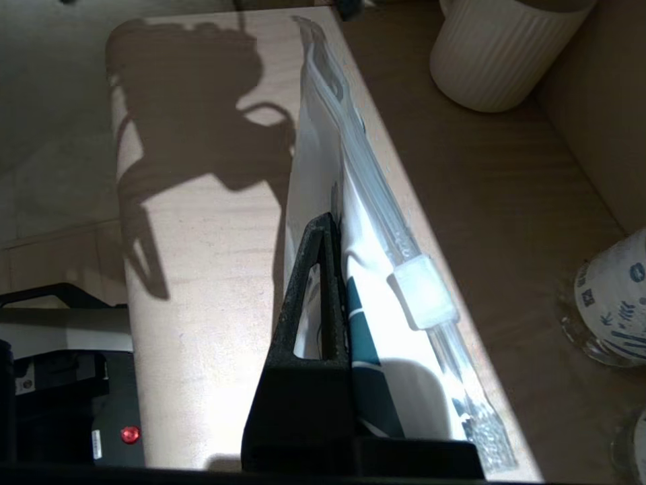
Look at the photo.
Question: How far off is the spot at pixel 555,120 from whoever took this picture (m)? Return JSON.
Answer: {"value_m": 0.374}

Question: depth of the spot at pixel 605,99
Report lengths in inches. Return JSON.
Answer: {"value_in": 12.9}

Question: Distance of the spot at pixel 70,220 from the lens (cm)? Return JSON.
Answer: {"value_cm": 104.9}

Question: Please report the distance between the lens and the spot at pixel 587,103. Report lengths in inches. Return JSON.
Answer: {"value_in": 13.5}

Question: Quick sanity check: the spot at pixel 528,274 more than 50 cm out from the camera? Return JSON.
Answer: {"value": false}

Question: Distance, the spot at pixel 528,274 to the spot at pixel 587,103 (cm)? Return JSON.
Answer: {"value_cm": 14.9}

